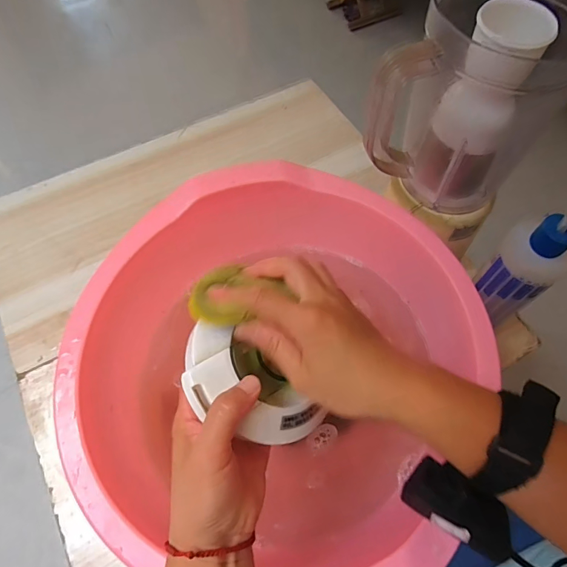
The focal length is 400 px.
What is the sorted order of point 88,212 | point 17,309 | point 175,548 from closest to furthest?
point 175,548 < point 17,309 < point 88,212

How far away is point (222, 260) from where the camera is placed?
497 mm

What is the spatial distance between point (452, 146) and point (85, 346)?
370mm

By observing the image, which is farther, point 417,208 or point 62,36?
point 62,36

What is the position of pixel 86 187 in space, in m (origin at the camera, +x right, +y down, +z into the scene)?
(-0.299, -0.146, 0.648)

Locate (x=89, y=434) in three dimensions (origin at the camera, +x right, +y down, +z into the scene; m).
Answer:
(-0.152, 0.120, 0.328)

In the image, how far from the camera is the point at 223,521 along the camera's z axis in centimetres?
24.6

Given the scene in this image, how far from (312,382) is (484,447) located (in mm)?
111

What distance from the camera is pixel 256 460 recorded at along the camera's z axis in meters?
0.287

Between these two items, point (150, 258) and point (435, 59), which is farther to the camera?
point (150, 258)

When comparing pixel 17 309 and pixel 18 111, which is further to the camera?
pixel 18 111

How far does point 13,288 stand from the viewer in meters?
0.581

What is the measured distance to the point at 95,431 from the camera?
339 millimetres

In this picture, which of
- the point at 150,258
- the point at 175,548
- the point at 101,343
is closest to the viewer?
the point at 175,548

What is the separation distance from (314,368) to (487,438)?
0.367ft

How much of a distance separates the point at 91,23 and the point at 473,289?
212.0 cm

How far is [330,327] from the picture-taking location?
256 millimetres

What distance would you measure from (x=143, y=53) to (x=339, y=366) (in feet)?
6.100

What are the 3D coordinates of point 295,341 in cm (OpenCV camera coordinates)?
(0.9, 3.9, 26.5)

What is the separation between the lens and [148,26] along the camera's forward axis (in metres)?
1.865

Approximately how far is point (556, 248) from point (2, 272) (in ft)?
2.225

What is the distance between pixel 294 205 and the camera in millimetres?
450

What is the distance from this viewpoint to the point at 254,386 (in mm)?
268
